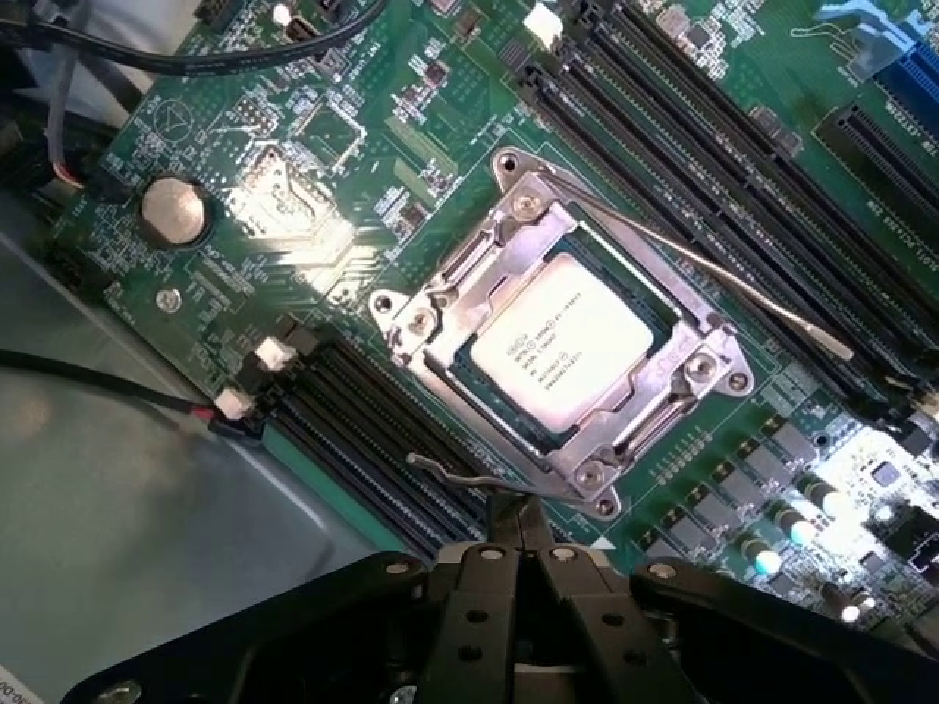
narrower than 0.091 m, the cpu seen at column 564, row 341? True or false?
True.
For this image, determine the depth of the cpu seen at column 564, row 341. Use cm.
16.6 cm from the camera.
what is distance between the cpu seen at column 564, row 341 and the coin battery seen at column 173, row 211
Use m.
It's about 0.123 m.
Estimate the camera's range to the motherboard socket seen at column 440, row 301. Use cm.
I'd say 17.3 cm.
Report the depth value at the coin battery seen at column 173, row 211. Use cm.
Roughly 17.3 cm from the viewpoint.
